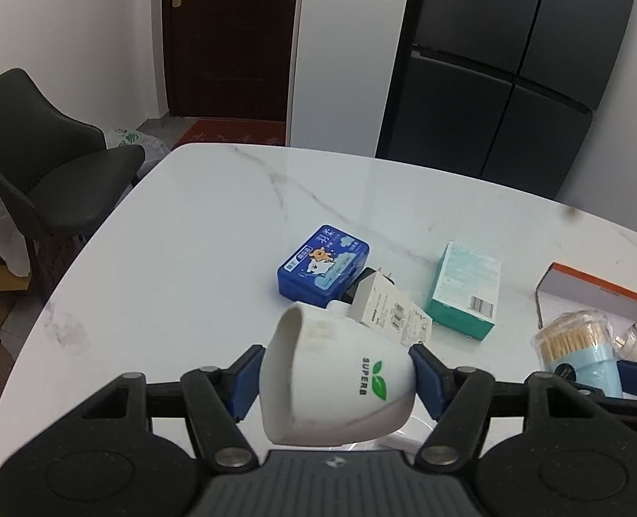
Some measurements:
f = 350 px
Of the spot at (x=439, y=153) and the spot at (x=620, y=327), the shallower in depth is the spot at (x=620, y=327).
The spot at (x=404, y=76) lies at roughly 44.1 in from the camera.
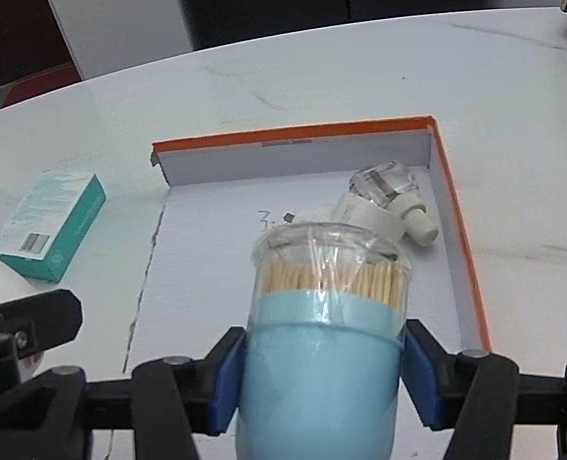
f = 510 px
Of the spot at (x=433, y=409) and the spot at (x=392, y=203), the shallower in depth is the spot at (x=433, y=409).
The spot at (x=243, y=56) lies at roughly 22.8 in from the camera.
